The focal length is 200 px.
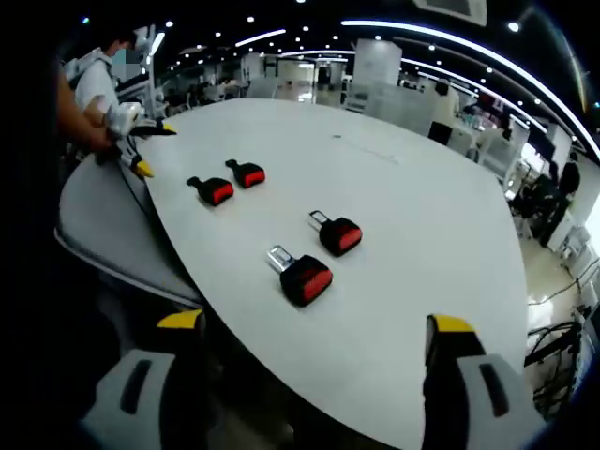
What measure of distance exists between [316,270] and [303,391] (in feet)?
0.494

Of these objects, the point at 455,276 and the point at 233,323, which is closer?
the point at 233,323

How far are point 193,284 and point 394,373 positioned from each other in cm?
30.1

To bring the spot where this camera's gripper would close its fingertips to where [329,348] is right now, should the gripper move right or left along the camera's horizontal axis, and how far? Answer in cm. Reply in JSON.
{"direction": "right", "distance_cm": 2.3}

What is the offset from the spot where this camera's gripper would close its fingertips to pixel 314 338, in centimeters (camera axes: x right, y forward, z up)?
(0.6, 8.4, -6.7)

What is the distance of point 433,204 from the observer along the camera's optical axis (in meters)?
0.488

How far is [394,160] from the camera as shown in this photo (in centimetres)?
74.1

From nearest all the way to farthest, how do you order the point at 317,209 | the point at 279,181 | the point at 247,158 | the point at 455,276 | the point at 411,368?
1. the point at 411,368
2. the point at 455,276
3. the point at 317,209
4. the point at 279,181
5. the point at 247,158

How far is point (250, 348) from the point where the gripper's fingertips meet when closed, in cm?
12.1

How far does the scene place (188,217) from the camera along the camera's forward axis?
36.4cm

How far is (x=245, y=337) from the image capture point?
0.661 ft

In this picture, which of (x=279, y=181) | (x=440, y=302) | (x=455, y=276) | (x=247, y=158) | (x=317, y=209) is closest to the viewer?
(x=440, y=302)

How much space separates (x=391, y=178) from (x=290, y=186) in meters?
0.339

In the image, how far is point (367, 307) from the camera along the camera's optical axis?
0.811ft

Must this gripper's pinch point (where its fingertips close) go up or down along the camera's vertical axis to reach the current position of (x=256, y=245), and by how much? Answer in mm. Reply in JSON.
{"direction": "up", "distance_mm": 37}

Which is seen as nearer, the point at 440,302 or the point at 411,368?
the point at 411,368

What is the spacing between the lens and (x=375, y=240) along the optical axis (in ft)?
1.153

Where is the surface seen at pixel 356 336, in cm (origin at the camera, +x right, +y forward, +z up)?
(6.2, 21.4, -13.1)

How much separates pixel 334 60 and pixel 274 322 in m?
5.501

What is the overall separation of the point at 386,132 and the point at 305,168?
0.906m

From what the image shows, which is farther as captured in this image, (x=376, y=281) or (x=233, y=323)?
(x=376, y=281)

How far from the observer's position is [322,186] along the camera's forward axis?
49.6cm

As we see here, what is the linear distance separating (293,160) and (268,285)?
47.1 centimetres

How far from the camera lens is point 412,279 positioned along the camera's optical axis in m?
0.285

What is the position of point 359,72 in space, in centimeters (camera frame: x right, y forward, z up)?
(115.6, 320.7, 342.3)

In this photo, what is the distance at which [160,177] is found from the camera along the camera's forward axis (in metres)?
0.510

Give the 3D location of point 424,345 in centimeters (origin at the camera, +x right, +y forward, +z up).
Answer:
(15.7, 19.8, -15.5)
